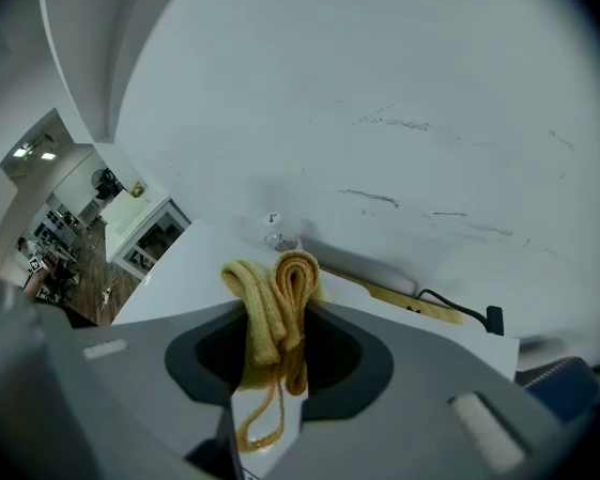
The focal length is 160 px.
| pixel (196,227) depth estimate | 8.9 inches |
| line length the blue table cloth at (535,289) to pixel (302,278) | Not in this picture |
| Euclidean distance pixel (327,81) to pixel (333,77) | 0.3 inches |
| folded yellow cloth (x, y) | (275,313) |
